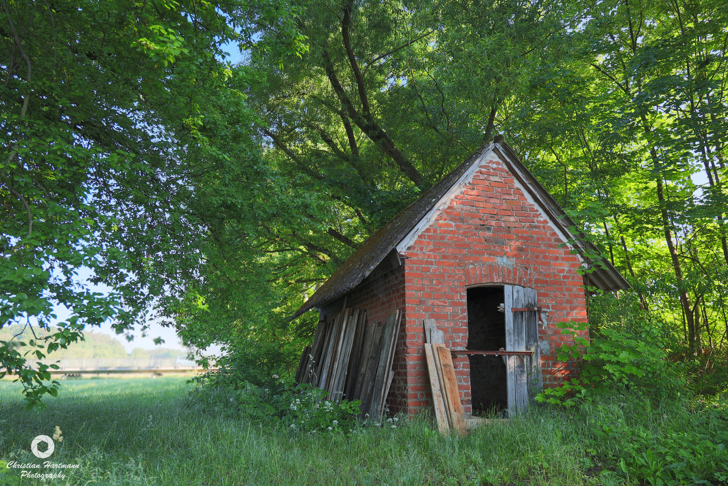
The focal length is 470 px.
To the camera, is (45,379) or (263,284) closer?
(45,379)

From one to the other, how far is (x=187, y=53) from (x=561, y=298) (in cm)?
704

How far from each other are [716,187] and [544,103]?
5.38 meters

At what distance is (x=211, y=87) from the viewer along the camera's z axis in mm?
8062

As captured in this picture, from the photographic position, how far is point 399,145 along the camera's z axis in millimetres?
15516

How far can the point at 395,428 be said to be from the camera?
21.6 ft

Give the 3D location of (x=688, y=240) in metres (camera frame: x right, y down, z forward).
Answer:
(9.26, -0.08, 13.37)

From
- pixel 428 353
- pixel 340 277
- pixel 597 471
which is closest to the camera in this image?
pixel 597 471

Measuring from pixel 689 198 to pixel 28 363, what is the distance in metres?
13.4

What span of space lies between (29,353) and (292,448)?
3.26 m

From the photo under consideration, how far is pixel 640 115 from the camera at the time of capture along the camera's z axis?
1119cm

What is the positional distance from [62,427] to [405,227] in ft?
19.5

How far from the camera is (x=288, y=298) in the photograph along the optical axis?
18219mm

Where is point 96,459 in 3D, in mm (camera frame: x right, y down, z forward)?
(-3036, 2454, 5320)

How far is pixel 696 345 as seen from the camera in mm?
12055

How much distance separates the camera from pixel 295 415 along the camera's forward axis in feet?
25.2

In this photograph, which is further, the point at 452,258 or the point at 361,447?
the point at 452,258

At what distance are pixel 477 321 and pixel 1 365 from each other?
384 inches

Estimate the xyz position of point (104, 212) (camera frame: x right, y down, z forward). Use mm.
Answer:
(-4569, -533, 8227)

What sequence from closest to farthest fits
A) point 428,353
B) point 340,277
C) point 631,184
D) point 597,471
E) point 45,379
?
point 45,379 < point 597,471 < point 428,353 < point 340,277 < point 631,184

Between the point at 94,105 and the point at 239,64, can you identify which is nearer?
the point at 94,105

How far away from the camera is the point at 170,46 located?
18.1ft

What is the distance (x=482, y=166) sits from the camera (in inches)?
333
